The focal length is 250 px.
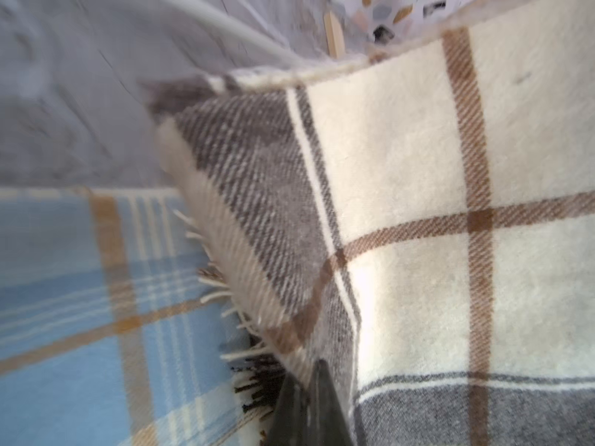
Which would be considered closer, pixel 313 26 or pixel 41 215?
pixel 41 215

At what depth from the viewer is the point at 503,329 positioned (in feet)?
0.360

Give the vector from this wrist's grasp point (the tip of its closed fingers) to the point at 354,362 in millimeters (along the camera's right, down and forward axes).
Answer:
(23, 10, 26)

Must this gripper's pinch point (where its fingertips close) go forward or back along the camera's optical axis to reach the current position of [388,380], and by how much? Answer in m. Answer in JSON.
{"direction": "forward", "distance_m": 0.033}

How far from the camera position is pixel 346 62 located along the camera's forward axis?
9.3 centimetres

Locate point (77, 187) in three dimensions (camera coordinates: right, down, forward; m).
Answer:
(-0.124, -0.019, 0.149)

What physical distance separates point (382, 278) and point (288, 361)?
2.29 inches

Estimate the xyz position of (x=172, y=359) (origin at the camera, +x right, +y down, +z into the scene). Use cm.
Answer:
(-7.8, 8.0, 15.9)

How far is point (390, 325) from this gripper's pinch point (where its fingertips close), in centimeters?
5.1

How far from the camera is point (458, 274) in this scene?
110mm

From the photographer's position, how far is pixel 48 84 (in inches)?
5.85

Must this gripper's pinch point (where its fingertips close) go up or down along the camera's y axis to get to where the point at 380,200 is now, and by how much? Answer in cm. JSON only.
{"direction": "up", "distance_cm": 6.3}

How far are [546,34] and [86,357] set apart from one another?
0.233 meters

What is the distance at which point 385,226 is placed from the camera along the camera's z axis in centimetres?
11.0

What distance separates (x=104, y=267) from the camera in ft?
0.475

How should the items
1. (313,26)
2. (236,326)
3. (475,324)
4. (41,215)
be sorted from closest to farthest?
(475,324) < (41,215) < (236,326) < (313,26)

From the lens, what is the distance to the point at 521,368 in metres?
0.111

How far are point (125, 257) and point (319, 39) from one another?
0.343 m

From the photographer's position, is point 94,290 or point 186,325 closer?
point 94,290

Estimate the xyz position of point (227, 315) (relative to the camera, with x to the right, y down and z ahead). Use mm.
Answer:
(-52, 65, 187)

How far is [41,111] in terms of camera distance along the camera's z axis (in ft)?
0.476

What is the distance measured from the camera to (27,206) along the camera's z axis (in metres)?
0.132

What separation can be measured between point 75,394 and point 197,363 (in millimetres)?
61

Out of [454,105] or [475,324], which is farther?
[475,324]

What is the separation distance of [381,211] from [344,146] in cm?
3.1

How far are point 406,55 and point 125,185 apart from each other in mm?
170

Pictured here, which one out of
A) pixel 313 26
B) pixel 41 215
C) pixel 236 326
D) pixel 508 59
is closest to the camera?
pixel 508 59
